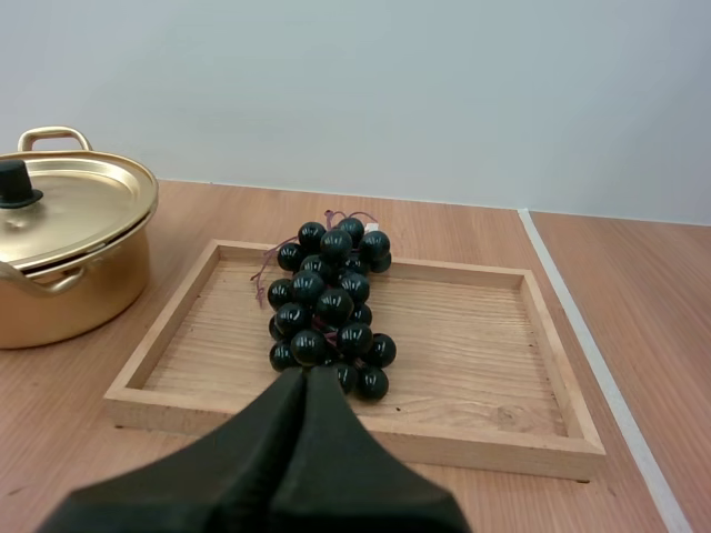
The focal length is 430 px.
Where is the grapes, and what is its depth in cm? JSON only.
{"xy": [328, 307], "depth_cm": 24.9}
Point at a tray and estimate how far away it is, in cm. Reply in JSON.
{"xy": [444, 442], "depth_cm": 22.1}
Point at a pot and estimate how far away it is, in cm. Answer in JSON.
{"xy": [68, 243], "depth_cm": 25.5}
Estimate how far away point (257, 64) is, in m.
0.410
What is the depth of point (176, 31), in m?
0.397
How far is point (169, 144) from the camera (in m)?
0.466
